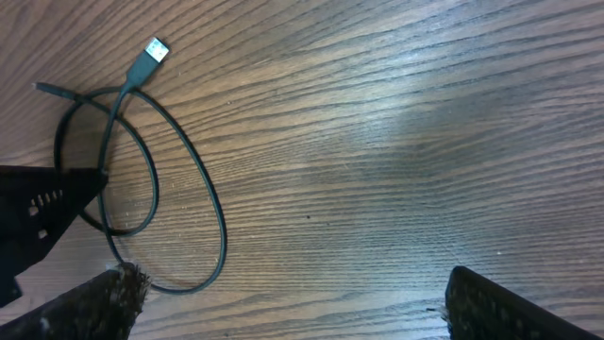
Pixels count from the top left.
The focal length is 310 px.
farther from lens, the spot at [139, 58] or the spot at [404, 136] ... The spot at [139, 58]
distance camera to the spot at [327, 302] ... 21.6 cm
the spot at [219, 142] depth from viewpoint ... 22.4 cm
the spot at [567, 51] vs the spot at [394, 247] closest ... The spot at [567, 51]
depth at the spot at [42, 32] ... 27.1 cm
